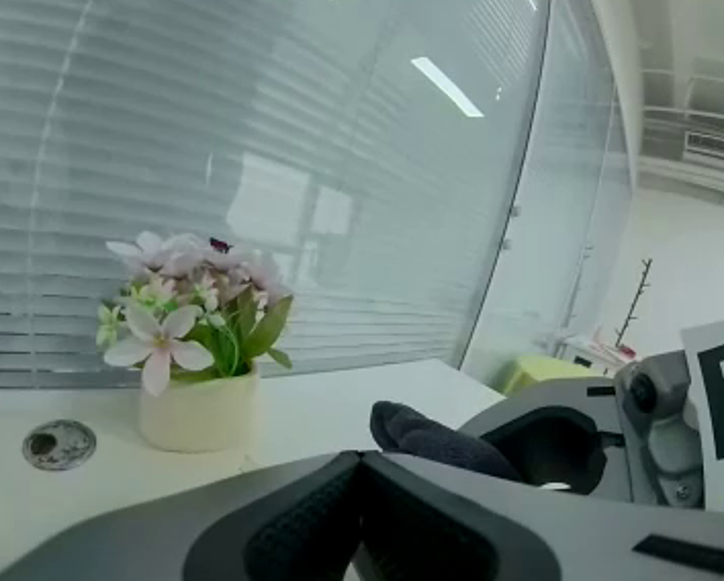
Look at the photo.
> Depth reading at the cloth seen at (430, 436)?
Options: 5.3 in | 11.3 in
5.3 in
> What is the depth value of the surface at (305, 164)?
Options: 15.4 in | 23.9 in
15.4 in
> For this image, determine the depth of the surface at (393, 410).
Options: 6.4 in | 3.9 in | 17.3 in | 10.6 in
6.4 in
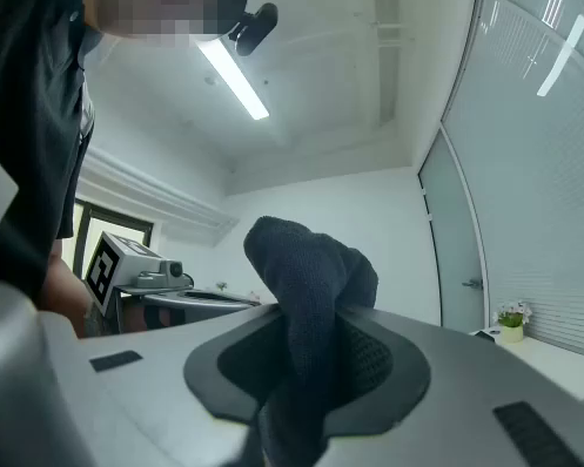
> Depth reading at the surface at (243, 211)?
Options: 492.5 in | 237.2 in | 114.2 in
114.2 in
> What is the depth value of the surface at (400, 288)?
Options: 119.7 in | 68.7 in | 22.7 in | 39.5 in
68.7 in
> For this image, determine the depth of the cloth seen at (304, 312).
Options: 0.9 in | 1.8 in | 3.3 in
3.3 in
